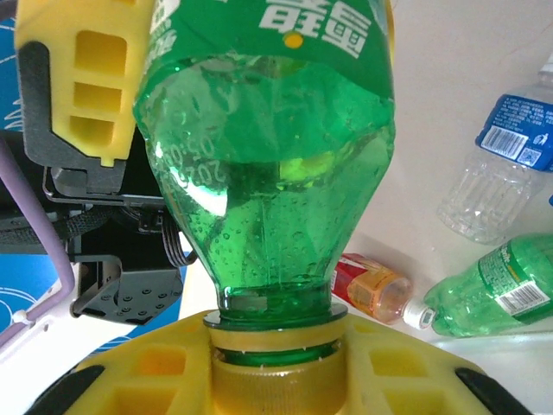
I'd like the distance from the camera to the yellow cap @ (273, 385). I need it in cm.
7 cm
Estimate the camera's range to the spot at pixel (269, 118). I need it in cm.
6 cm
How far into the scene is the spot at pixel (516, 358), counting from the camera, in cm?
30 cm
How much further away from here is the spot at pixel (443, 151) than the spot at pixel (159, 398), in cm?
31 cm
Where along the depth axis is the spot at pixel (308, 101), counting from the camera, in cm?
6 cm
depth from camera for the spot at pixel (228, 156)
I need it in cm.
7 cm
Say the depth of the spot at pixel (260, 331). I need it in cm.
7 cm
